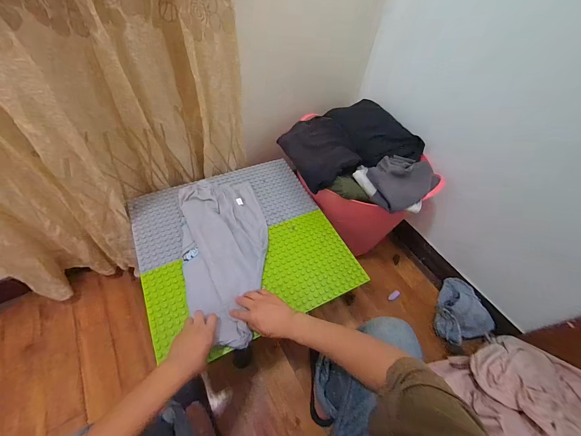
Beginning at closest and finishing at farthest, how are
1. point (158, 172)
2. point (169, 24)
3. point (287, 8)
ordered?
point (169, 24)
point (158, 172)
point (287, 8)

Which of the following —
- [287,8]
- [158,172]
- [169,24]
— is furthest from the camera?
[287,8]

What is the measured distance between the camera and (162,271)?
2.023ft

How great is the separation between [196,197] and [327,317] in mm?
608

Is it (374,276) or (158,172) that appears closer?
(158,172)

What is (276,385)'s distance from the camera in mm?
763

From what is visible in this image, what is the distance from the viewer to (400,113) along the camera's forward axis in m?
0.935

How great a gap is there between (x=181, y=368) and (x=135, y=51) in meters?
0.580

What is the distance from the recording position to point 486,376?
604 millimetres

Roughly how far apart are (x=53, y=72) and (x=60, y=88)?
2.7 centimetres

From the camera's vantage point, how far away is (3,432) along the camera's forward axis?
648mm

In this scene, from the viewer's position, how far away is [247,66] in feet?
3.954

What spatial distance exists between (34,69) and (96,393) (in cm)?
79.3

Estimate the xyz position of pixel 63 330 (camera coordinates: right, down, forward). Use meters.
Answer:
(-0.698, 0.348, 0.788)

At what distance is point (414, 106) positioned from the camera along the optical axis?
877 mm

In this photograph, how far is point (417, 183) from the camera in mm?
710

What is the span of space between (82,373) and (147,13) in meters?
0.925

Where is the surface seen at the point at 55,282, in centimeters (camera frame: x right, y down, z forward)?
(-70.1, 19.3, 76.6)

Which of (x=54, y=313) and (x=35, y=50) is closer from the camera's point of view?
(x=35, y=50)

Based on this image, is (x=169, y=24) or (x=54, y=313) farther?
(x=54, y=313)

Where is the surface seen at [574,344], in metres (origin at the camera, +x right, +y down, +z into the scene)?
(0.802, 0.359, 0.722)

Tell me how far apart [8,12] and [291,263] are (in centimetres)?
65.7

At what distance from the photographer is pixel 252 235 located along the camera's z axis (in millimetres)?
677
